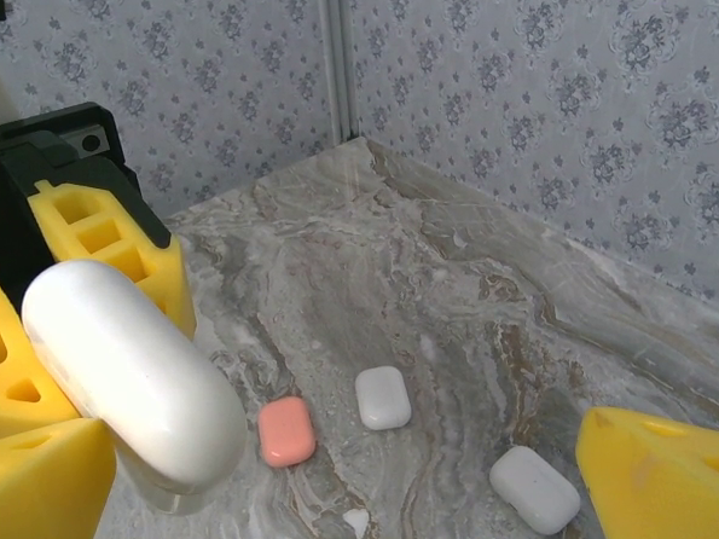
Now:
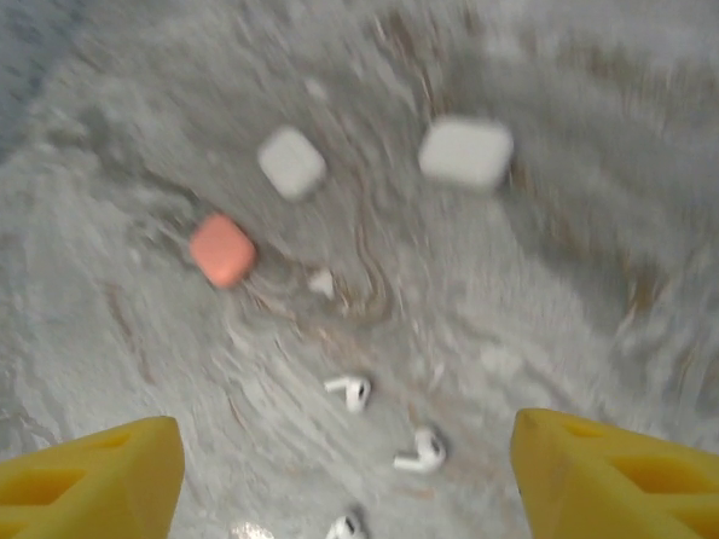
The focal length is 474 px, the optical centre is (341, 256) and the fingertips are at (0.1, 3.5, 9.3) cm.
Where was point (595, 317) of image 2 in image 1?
out of view
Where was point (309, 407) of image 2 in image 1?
out of view
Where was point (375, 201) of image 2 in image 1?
[436, 476]
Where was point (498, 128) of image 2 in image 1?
[569, 486]
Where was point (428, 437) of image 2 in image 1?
out of view
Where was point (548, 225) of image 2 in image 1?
out of view
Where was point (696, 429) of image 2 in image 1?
out of view
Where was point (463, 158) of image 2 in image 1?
[529, 490]
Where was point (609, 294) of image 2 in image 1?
out of view
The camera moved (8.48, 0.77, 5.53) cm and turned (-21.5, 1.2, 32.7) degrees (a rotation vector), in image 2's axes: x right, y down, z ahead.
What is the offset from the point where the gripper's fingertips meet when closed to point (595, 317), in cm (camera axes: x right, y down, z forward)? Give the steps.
Match in image 1: out of view, so can't triangulate
Depth by eye: about 26.5 cm
Right of the camera: about 14.4 cm
Down from the camera: about 3.4 cm
From the fingertips = (right, down, depth) - fingertips = (14.4, 3.4, 26.5) - (0.1, 3.5, 9.3) = (14.3, -0.1, 17.2) cm
Between the fingers? no
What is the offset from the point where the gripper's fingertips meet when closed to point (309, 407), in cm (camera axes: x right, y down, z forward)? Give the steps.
Match in image 1: out of view, so can't triangulate
Depth by eye: about 31.6 cm
Right of the camera = (x - centre x) * depth / focal length = (309 - 341) * 31.6 / 474 = -2.1 cm
Down from the camera = (y - centre y) * depth / focal length = (407 - 256) * 31.6 / 474 = 10.1 cm
From the fingertips = (right, down, depth) - fingertips = (-2.1, 10.1, 31.6) - (0.1, 3.5, 9.3) = (-2.2, 6.6, 22.3) cm
Between the fingers? no
